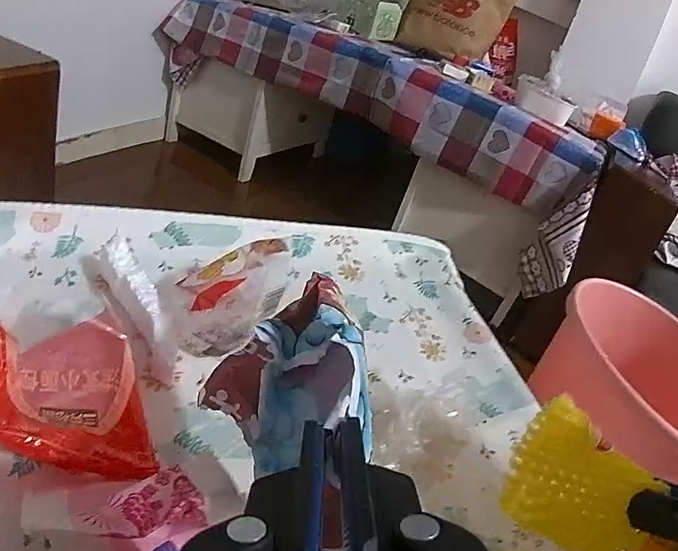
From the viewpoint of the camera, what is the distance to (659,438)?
27.0cm

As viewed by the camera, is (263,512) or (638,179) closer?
(263,512)

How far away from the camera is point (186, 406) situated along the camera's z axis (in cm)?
23.7

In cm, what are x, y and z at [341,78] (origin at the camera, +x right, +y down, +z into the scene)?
(0.8, -51.4, 120.3)

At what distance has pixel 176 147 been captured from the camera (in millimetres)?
1606

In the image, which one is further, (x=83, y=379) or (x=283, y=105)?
(x=283, y=105)

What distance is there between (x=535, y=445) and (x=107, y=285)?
0.26 metres

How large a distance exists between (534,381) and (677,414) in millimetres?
190

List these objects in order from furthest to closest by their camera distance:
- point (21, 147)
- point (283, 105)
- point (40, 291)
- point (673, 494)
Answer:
1. point (283, 105)
2. point (21, 147)
3. point (40, 291)
4. point (673, 494)

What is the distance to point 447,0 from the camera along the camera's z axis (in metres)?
1.29

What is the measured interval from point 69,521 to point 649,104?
6.000 ft

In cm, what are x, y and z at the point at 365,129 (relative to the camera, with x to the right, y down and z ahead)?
(10.0, -55.4, 179.4)

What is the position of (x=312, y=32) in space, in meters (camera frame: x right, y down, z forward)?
(-0.069, -0.648, 1.192)

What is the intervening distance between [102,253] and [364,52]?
105.2cm

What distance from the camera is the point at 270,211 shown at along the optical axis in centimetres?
143.1

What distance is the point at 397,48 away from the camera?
1.30 meters

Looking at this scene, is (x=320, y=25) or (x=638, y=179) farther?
(x=320, y=25)

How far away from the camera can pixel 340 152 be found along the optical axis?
1856 mm

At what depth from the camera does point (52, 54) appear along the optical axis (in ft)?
3.57

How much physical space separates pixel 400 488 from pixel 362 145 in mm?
1816

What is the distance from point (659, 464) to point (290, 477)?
316 mm

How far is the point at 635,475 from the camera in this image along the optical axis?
0.18m

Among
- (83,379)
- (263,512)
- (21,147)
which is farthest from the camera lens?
(21,147)
